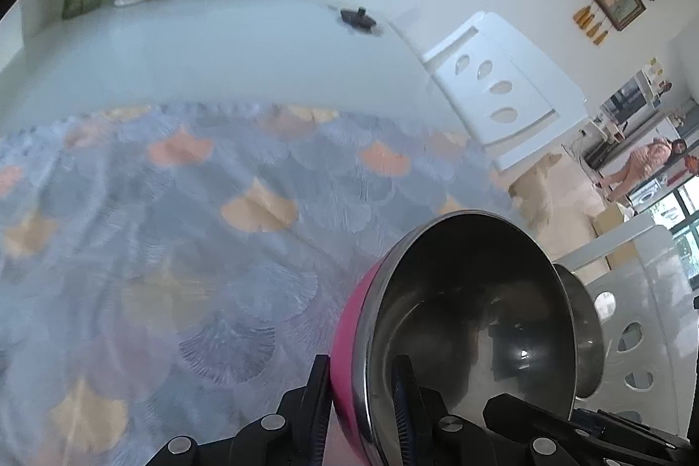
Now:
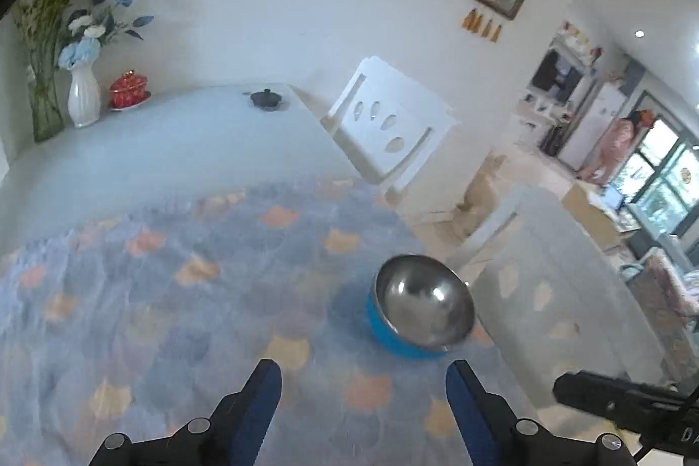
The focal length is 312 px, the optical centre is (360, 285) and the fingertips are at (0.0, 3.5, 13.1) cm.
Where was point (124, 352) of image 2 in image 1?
[119, 336]
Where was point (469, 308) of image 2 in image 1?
[598, 346]
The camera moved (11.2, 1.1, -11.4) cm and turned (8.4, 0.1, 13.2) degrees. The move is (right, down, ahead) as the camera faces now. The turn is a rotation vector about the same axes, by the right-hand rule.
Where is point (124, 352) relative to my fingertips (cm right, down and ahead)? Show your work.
Match in image 1: (119, 336)
Lens distortion: large, but it has little effect on this depth
With the camera's turn undone = (119, 336) rotated by (-8.4, -0.1, -13.2) degrees = (131, 442)
Shift in y = 442 − 352 = 90 px
Pixels from centre = 442 − 285 = 157 px
Depth = (focal length × move down − pixels from centre × move ahead) ÷ shift = (312 × 1.1 − 157 × (-11.4)) ÷ 90 = (343.2 − (-1789.8)) ÷ 90 = 2133 ÷ 90 = 23.7 cm
Right of the camera ≈ -23.3 cm
Down from the camera ≈ 6.7 cm
Offset = (right, down, depth) − fingertips = (-23.3, 6.7, 23.7) − (0.0, 3.5, 13.1) = (-23.3, 3.2, 10.6) cm
Between the fingers? no
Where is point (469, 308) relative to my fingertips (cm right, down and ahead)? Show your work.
Match in image 1: (598, 346)
Lens distortion: too large to triangulate
Estimated depth ≈ 32.8 cm
Right of the camera ≈ 12.0 cm
Down from the camera ≈ 2.6 cm
Offset = (right, down, depth) − fingertips = (12.0, 2.6, 32.8) − (0.0, 3.5, 13.1) = (12.0, -0.9, 19.7) cm
Between the fingers? no
